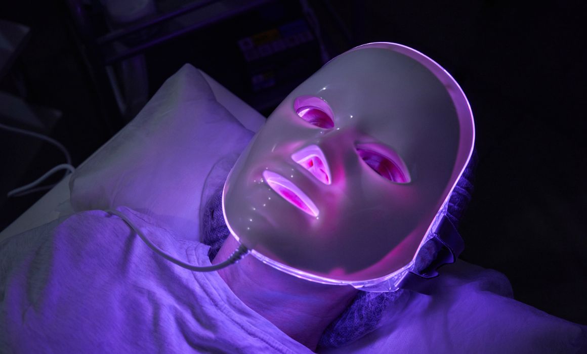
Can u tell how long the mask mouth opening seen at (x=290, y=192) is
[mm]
approximately 57 mm
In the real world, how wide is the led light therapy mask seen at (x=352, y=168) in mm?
approximately 217 mm
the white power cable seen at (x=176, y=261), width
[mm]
approximately 4 mm
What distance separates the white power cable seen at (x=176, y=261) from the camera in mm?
approximately 662 mm
